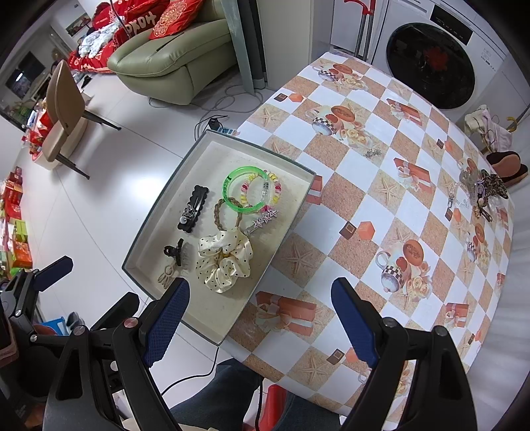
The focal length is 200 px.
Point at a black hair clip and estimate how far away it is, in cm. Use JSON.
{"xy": [194, 207], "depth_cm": 32.4}
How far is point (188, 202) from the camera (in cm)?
33.5
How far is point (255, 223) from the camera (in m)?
0.31
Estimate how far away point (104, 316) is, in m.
0.10
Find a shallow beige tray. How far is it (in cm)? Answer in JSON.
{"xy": [216, 154], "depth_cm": 35.3}
